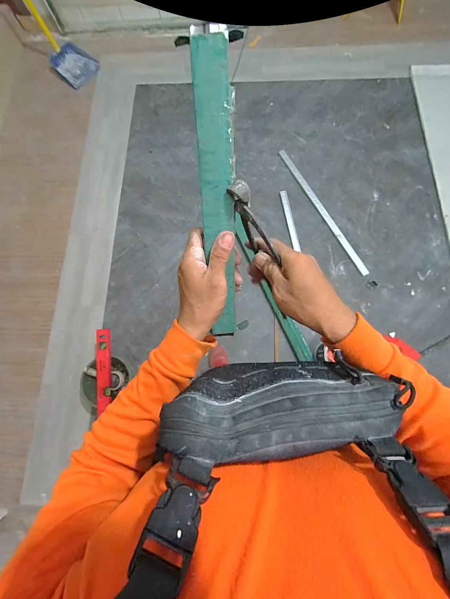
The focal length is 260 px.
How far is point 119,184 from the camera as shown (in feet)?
5.85

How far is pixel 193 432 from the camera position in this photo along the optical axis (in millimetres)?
208

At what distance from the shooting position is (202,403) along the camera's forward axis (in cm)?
23.9

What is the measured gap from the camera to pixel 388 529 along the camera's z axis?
6.64 inches

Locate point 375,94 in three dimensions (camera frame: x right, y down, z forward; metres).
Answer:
(1.122, -1.528, 1.900)

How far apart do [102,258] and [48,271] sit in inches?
13.92

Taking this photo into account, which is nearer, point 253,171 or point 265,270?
point 265,270

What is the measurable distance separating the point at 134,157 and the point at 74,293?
1049mm

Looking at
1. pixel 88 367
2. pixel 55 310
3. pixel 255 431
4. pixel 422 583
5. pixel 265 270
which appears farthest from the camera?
pixel 55 310

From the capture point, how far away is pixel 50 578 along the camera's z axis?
0.18 metres

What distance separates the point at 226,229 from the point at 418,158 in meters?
2.19

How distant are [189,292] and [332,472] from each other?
0.22 meters

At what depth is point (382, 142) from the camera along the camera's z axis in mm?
1808

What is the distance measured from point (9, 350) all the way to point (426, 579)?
2.11m

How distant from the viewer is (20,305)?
1630mm

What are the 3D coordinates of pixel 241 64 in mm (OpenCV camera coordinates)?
(132, -1859, 2020)

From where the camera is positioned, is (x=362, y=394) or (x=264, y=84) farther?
(x=264, y=84)

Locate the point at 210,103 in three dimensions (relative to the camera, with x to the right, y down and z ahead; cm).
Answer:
(-1.5, -19.9, 25.9)

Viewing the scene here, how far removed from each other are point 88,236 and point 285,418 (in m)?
1.85

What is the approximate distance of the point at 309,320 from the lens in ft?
0.96

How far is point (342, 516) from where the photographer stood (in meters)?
0.18

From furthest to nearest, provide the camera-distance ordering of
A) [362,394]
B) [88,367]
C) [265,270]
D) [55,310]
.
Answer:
[55,310], [88,367], [265,270], [362,394]

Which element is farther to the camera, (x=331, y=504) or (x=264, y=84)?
(x=264, y=84)
